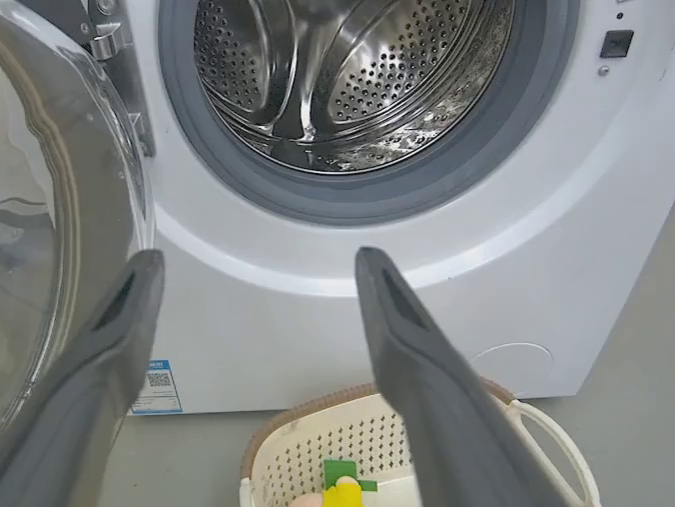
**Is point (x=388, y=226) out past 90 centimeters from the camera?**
Nope.

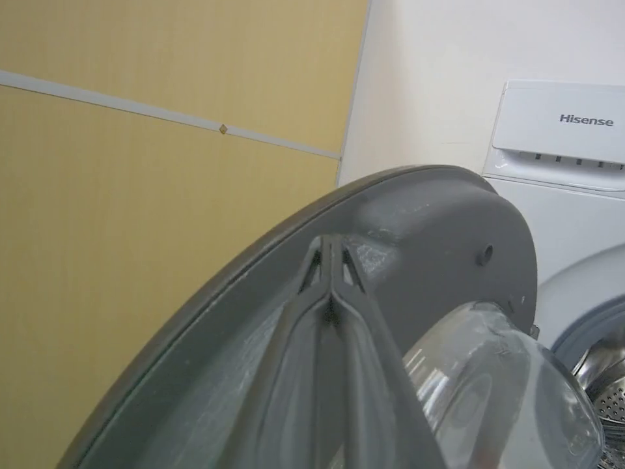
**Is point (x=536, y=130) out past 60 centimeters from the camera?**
Nope.

